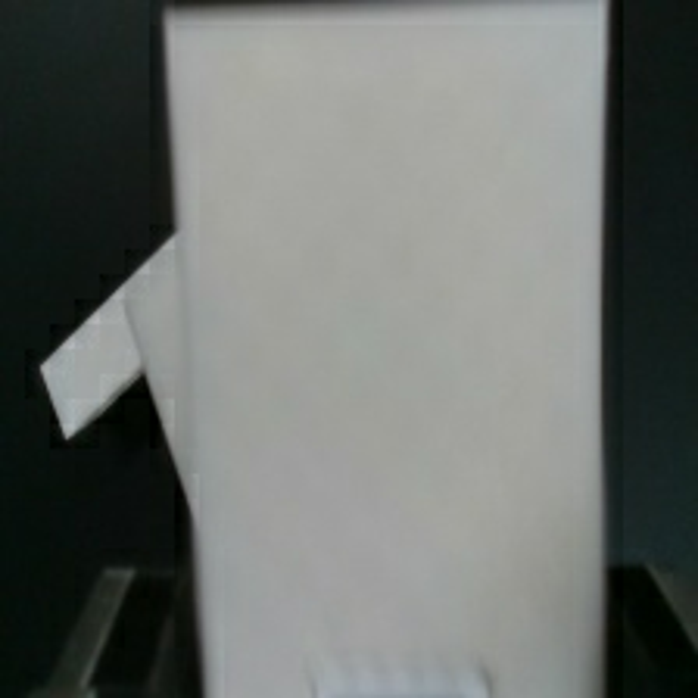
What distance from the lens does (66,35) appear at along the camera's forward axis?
228 millimetres

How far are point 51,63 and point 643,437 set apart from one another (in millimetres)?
302

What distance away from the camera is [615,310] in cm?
24.2

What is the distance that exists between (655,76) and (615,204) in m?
0.039

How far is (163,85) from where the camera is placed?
9.09 inches

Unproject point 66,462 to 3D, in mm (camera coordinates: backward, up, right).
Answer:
(-239, -33, -139)

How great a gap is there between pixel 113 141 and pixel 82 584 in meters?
0.122

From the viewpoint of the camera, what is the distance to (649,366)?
24.4cm

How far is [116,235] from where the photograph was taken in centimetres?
23.4

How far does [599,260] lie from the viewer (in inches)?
9.46

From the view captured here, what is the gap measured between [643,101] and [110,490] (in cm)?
27.8

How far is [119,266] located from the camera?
0.770ft

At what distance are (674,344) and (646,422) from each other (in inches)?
1.00

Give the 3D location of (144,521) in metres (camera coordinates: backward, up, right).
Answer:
(-0.242, -0.049, -0.102)

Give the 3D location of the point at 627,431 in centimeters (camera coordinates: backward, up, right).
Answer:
(-24.6, -2.5, 13.6)

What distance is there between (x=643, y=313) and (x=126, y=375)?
24.1 centimetres

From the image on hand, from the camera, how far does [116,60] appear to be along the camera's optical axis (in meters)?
0.229

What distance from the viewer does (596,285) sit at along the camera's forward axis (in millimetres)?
241
